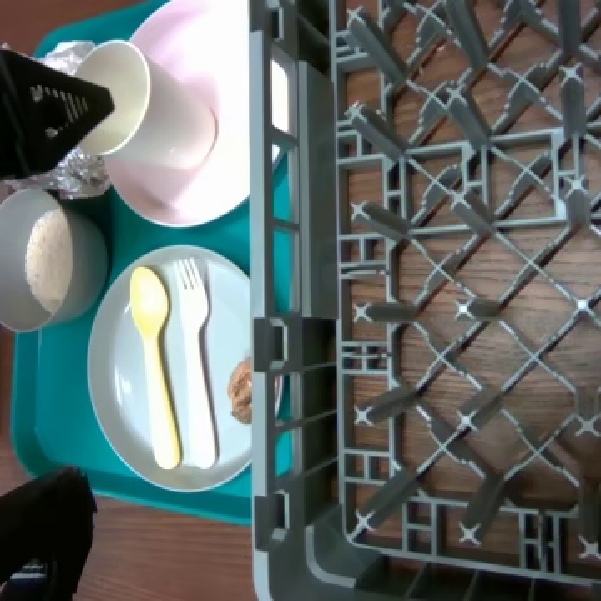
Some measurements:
The round pale plate at (x=117, y=386) sits 408 millimeters from the gripper's fingertips.
Reaching the cup at (x=157, y=131) means the fingers travel 128 millimeters left, 22 millimeters up and 305 millimeters forward.
